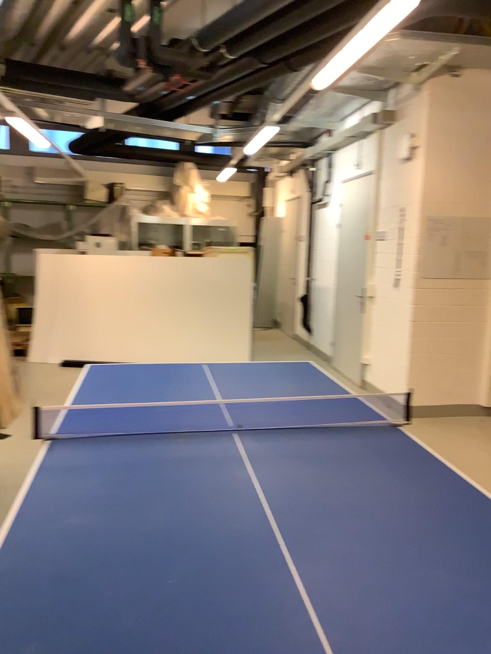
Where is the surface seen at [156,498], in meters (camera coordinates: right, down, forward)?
(-0.28, 0.56, 1.70)

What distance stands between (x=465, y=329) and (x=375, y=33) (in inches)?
110

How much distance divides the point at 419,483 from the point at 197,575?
897mm

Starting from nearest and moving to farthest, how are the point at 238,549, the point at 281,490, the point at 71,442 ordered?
the point at 238,549, the point at 281,490, the point at 71,442

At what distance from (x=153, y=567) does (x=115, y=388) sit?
160 cm

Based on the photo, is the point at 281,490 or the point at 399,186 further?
the point at 399,186

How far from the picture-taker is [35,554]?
139cm

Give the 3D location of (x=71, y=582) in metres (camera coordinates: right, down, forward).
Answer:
(-0.40, 0.62, 1.28)

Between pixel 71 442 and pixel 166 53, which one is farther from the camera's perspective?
pixel 166 53

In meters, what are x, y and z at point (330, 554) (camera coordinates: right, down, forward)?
(0.22, 0.61, 1.42)

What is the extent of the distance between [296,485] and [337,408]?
2.24ft

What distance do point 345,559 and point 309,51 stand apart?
3858 millimetres

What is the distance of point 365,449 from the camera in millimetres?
2146

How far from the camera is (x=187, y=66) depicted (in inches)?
171

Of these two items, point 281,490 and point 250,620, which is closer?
point 250,620

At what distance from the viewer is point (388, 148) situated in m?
4.89

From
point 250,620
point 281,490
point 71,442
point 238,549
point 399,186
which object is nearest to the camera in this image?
point 250,620

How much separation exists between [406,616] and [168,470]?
0.96m

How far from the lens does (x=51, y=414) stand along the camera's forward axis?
2213 millimetres

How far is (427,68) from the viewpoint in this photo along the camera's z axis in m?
4.38

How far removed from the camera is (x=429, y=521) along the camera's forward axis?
161 centimetres

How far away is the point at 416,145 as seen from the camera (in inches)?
187

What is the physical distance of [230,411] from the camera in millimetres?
2355
